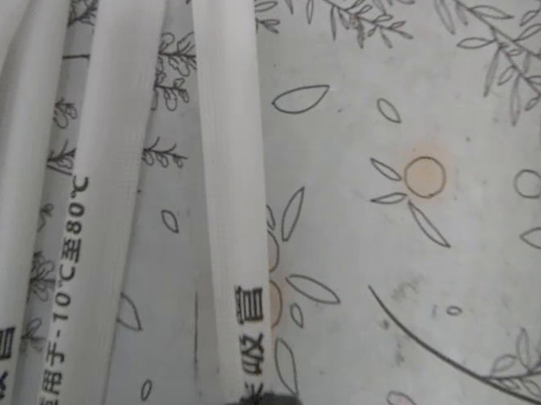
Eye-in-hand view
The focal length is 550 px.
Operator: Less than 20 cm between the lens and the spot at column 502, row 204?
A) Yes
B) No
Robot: A)
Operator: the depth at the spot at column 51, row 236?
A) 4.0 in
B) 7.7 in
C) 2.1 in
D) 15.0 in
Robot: A)
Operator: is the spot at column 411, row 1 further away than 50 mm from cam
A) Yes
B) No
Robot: A)
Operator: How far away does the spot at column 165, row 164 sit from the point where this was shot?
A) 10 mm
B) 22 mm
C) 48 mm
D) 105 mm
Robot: D)
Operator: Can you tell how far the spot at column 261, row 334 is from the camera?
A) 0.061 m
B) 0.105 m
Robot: B)
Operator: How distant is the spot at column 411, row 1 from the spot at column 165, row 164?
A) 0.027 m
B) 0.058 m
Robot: B)
